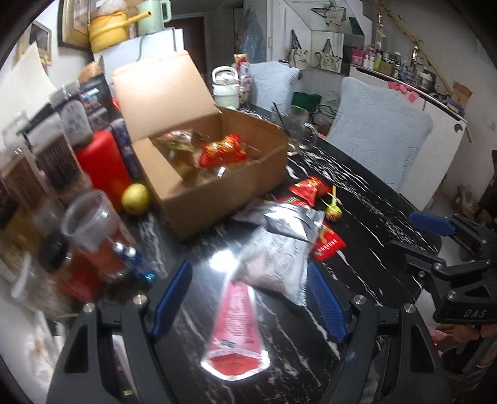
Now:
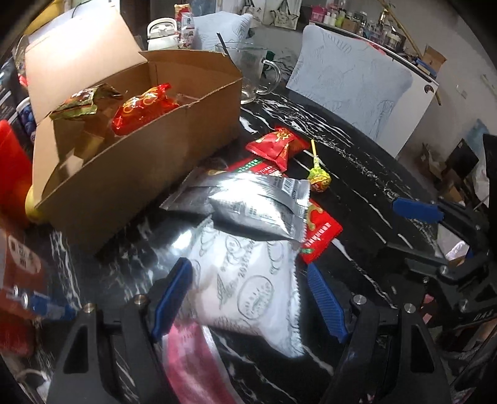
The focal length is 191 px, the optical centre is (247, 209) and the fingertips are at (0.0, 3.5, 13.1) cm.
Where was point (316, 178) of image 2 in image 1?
[331, 211]
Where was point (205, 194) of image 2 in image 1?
[262, 213]
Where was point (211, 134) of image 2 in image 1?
[268, 179]
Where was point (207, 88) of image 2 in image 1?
[265, 144]
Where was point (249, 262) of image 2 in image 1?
[283, 246]
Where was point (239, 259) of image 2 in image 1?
[278, 244]
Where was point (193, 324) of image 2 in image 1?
[244, 283]
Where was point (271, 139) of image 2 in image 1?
[305, 184]
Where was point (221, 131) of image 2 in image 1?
[274, 178]
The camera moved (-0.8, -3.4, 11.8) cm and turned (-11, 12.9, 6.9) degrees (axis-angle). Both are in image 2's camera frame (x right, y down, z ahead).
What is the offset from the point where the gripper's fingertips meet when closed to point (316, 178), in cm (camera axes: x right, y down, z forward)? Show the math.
Same point in image 1: (331, 211)
Lens distortion: too large to triangulate
Estimated depth ≈ 19.2 cm
Right of the camera ≈ 7.3 cm
Down from the camera ≈ -3.4 cm
Offset = (right, down, depth) - fingertips = (7.3, -3.4, 19.2) - (0.0, 3.5, 13.1) = (7.3, -6.9, 6.1) cm
Between the fingers? no
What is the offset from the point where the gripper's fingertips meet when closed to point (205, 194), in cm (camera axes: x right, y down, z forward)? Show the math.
Same point in image 1: (262, 213)
Lens distortion: small
With the camera's turn undone = (262, 213) rotated by (11, -12.9, -6.9) degrees = (217, 177)
Shift in y = 177 - 194 = -17 px
Pixels from centre = 177 - 209 = -32 px
Depth = (focal length · move down - pixels from centre · move ahead) / shift = (191 · (-3.4) - (-32) · 11.8) / (-17) = (-649.4 - (-377.6)) / (-17) = -271.8 / (-17) = 16.0 cm
Right of the camera = (x - centre x) · depth / focal length = (205 - 247) · 16.0 / 191 = -3.5 cm
Down from the camera = (y - centre y) · depth / focal length = (194 - 209) · 16.0 / 191 = -1.3 cm
Offset = (right, down, depth) - fingertips = (-3.5, -1.3, 16.0) - (0.0, 3.5, 13.1) = (-3.5, -4.8, 2.9) cm
Between the fingers? no
